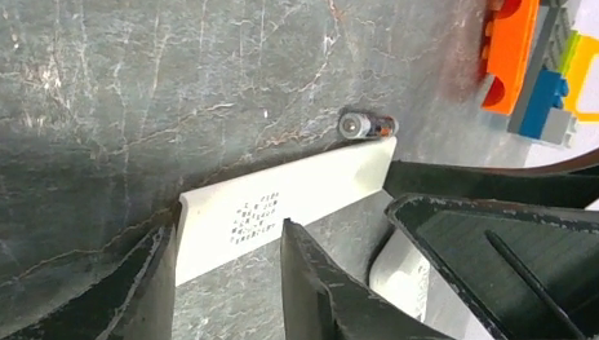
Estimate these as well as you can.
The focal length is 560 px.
depth at the surface at (584, 170): 27.3 cm.
the surface at (125, 153) vs the surface at (369, 114) farther: The surface at (369, 114).
the surface at (149, 171) depth: 13.6 cm.
the surface at (559, 35)/the surface at (293, 135) closer to camera: The surface at (293, 135).
camera depth of the surface at (460, 243): 22.1 cm.
true distance the surface at (125, 153) to the surface at (293, 135): 7.7 cm.
the surface at (584, 170) distance from the surface at (369, 114): 11.0 cm.
spatial distance the surface at (149, 171) to the surface at (460, 243): 13.3 cm.
